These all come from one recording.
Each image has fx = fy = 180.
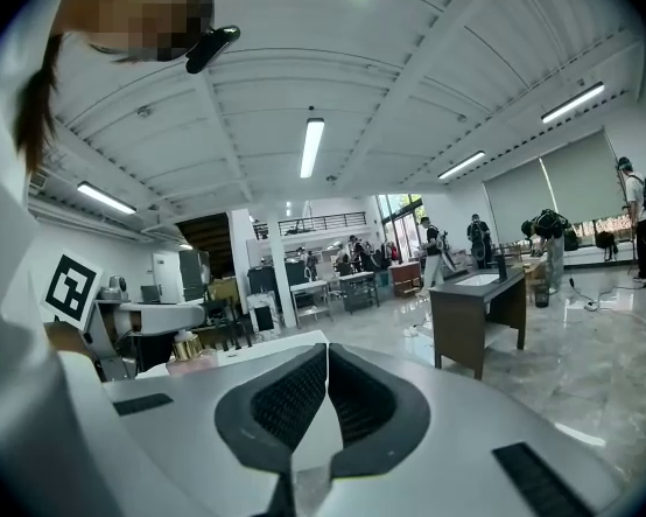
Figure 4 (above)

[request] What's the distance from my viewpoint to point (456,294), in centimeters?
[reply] 100.1 cm.
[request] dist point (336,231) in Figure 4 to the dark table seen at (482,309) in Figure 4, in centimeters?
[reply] 484.1 cm.
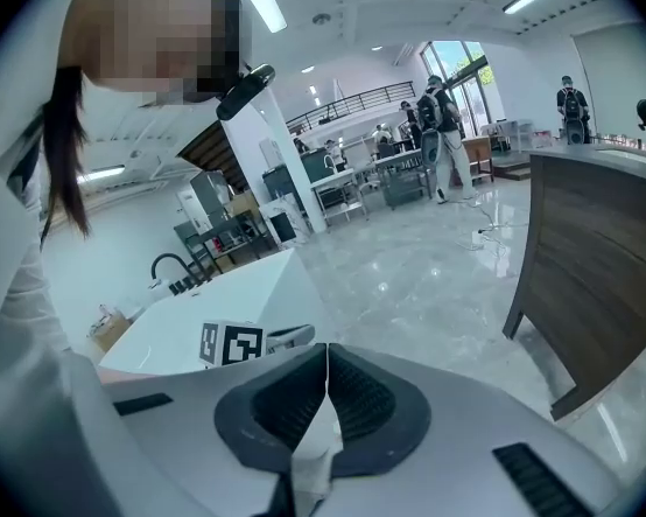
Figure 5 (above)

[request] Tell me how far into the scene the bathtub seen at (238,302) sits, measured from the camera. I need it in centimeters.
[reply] 58.1 cm.
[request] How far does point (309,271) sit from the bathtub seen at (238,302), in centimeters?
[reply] 130.2 cm.
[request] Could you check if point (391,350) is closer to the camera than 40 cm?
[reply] Nope.
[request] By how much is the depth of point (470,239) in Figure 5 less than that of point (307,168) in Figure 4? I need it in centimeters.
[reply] 123.2 cm.
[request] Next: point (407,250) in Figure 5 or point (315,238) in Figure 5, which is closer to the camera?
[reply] Point (407,250) in Figure 5.
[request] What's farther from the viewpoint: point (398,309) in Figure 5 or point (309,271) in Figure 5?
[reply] Point (309,271) in Figure 5.
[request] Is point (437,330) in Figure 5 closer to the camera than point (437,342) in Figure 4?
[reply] Yep.
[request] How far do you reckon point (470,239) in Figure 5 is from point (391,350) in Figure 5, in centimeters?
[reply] 118.7 cm.
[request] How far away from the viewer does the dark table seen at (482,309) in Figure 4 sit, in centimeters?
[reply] 81.1 cm.
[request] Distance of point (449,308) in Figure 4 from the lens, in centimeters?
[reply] 107.2 cm.
